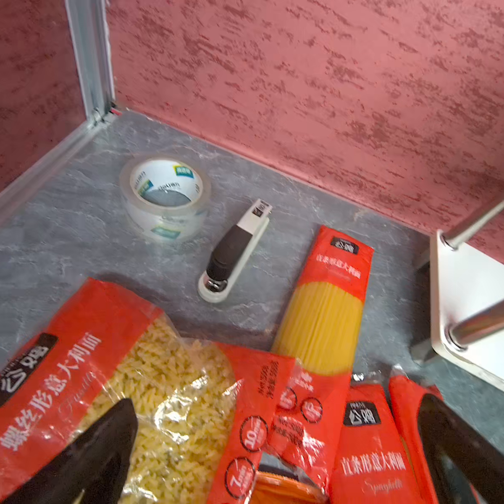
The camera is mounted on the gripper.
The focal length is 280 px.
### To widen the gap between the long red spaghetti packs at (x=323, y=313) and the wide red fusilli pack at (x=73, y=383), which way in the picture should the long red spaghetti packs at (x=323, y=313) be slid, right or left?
Right

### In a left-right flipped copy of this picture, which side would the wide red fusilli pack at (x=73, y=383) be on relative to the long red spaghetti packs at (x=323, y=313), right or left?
Right

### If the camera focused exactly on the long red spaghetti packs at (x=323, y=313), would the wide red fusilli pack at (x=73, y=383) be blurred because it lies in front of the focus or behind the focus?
In front of the focus

